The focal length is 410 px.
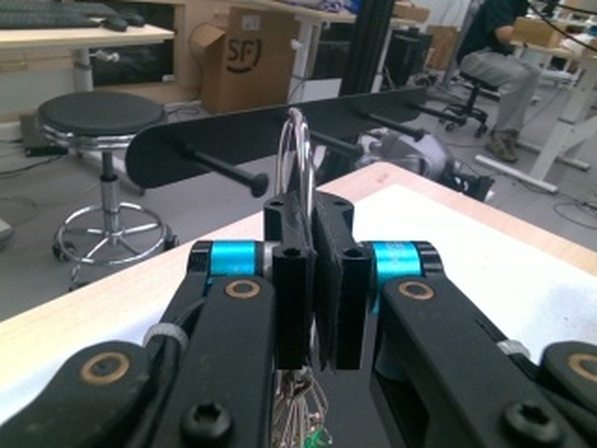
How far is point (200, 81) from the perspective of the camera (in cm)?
263.6

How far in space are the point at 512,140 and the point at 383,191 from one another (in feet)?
8.819

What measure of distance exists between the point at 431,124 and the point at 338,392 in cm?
319.8

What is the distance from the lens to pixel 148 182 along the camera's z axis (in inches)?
5.94

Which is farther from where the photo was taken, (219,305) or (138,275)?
(138,275)

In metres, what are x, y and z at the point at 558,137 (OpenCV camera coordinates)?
(1.457, -0.488, 2.372)

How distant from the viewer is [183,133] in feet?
0.500

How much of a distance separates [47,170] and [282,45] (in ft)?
5.042

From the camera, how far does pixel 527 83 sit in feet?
9.041

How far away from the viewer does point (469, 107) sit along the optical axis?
130.38 inches

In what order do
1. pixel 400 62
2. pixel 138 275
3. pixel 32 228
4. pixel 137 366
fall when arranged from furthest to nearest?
pixel 400 62 → pixel 32 228 → pixel 138 275 → pixel 137 366

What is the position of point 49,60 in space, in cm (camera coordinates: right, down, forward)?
(-94.2, -61.8, 145.6)

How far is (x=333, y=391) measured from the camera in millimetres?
296

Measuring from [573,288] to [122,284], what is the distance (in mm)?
482

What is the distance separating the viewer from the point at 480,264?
1.570ft

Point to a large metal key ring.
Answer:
(295,155)

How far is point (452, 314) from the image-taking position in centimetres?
6.9

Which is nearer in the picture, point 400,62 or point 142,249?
point 142,249
